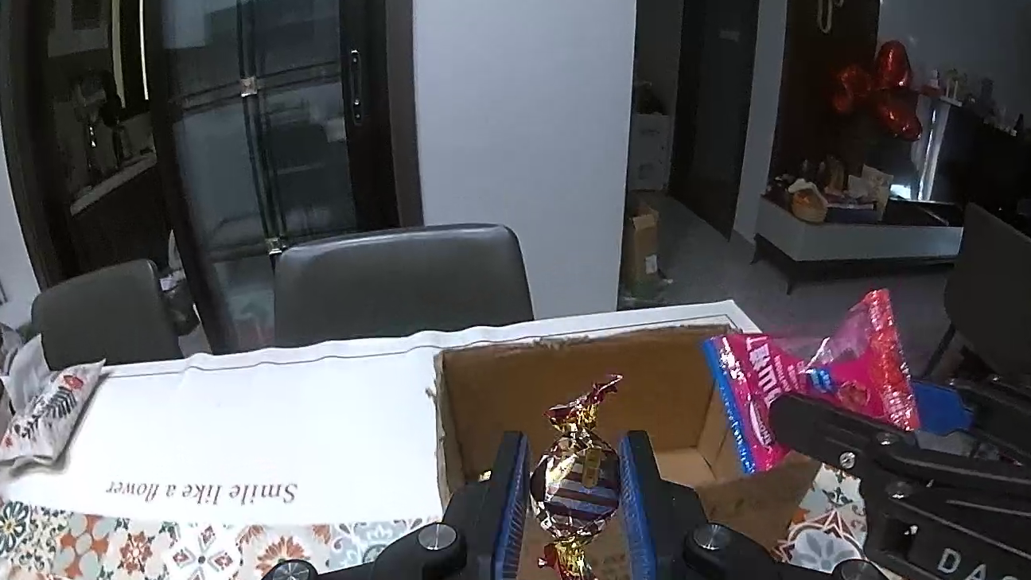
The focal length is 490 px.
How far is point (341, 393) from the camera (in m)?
0.52
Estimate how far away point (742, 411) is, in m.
0.16
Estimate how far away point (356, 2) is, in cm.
101.0
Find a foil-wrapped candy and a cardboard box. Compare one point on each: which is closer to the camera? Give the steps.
Foil-wrapped candy: at (577, 475), depth ~ 11.8 cm
Cardboard box: at (639, 270), depth ~ 159.9 cm
Depths: 11.8 < 159.9
Closer: foil-wrapped candy
